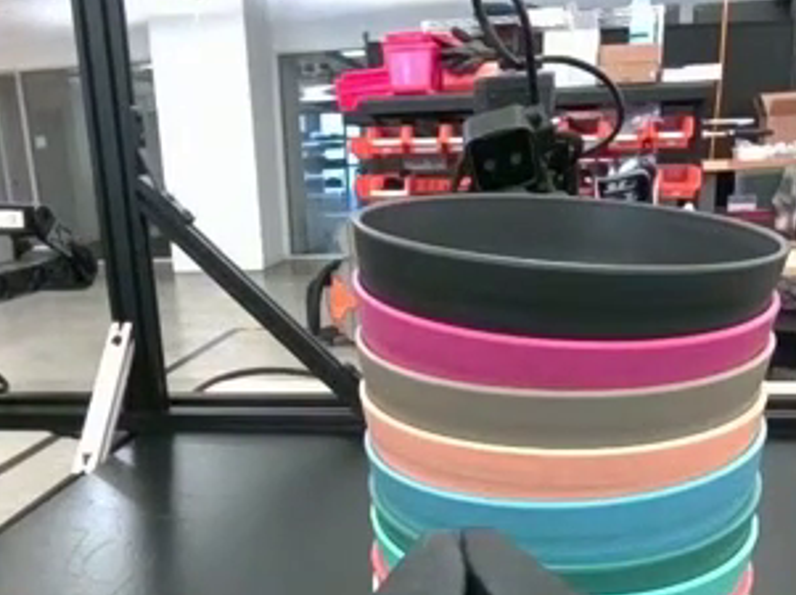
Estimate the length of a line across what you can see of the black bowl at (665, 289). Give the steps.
Physical size ≈ 13.4 cm
Opposite edges: (356, 256), (776, 279)
Size in pixels = √((776 − 356)² + (279 − 256)²) = 421 px
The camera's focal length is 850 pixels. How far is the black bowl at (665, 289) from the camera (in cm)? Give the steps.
Depth = focal length × physical size / size in pixels = 850 × 13.4 / 421 = 27.1 cm
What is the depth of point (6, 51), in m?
5.27
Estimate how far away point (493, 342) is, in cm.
26.3
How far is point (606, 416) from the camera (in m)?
0.27
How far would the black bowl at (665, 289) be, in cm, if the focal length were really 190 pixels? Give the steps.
Depth = focal length × physical size / size in pixels = 190 × 13.4 / 421 = 6.0 cm
